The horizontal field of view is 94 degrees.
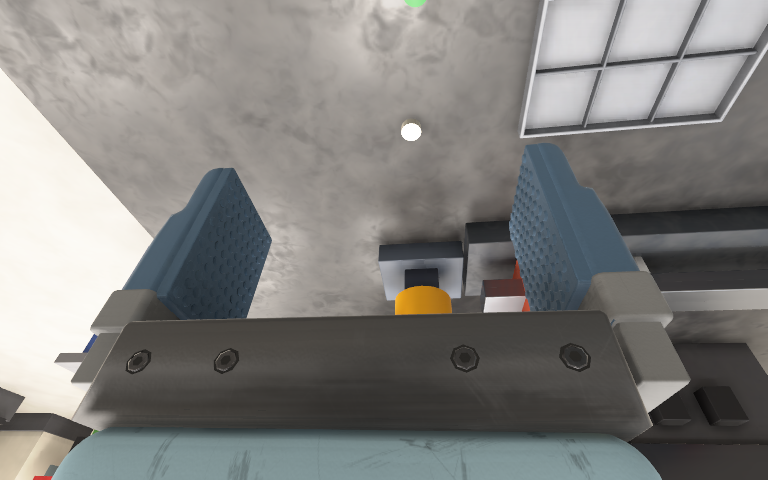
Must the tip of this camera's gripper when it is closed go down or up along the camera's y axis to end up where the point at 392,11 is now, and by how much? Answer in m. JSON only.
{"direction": "up", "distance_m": 0.228}

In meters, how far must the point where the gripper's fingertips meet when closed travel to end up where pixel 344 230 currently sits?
0.514

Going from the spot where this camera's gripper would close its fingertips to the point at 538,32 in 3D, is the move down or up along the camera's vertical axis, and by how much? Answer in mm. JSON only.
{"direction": "up", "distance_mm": 202}

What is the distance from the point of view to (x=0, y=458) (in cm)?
472.9

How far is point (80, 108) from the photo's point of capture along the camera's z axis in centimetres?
48.1

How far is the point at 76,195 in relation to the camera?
184.9 centimetres

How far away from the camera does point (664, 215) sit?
571mm

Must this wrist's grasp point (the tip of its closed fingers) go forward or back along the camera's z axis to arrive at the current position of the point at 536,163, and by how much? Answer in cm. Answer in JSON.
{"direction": "back", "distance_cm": 2.7}

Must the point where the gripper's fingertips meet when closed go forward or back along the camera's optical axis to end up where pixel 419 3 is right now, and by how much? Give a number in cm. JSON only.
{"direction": "forward", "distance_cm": 23.3}

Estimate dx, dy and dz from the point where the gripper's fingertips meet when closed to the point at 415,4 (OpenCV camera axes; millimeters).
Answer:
(33, -224, 234)

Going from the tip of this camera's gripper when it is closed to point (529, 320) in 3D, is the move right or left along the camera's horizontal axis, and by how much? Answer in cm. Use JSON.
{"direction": "right", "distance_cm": 2.8}

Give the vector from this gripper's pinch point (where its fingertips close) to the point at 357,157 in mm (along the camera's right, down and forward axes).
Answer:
(-37, -105, 392)

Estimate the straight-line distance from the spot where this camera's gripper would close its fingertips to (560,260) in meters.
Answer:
0.065

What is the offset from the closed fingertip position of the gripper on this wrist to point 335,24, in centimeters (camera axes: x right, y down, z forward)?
(-5.2, -22.1, 26.2)

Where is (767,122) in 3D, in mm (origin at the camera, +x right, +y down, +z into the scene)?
(488, -150, 457)

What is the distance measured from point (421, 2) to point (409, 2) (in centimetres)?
1.2

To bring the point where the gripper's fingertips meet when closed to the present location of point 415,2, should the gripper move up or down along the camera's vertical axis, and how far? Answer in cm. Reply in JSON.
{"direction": "up", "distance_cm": 22.5}

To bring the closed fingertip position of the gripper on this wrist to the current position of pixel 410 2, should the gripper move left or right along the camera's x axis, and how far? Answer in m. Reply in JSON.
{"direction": "right", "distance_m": 0.028}
